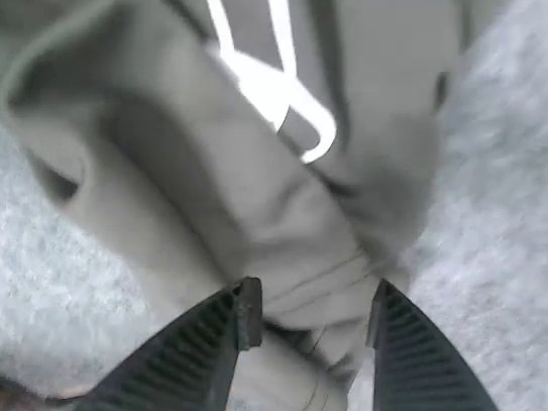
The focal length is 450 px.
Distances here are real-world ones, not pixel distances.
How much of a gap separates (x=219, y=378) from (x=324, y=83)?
0.10m

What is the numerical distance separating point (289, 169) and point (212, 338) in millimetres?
74

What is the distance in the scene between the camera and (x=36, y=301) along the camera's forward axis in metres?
0.21

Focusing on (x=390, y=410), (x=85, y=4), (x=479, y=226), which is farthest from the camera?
(x=479, y=226)

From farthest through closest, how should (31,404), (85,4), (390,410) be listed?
(31,404), (85,4), (390,410)

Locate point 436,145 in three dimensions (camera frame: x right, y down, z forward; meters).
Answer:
(0.056, -0.021, 0.156)

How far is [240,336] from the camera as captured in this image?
0.12 metres

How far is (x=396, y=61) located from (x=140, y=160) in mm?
92

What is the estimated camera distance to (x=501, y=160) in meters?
0.16

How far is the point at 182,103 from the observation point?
156 millimetres

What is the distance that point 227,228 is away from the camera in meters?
0.17

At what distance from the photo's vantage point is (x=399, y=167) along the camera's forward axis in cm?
16.0

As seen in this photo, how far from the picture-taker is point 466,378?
0.09 m

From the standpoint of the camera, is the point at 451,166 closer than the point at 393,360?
No

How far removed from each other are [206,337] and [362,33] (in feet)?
0.34

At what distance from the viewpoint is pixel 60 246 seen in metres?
0.20

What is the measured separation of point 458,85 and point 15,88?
139mm

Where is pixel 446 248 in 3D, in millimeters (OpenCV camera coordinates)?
(69, 17, 180)

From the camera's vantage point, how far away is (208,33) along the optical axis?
146 millimetres

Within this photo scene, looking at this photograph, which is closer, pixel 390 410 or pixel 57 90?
pixel 390 410

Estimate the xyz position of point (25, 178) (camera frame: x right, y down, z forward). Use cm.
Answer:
(-9.6, -1.0, 18.1)

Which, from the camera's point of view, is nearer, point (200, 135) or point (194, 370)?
point (194, 370)

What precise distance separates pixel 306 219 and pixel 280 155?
0.03m
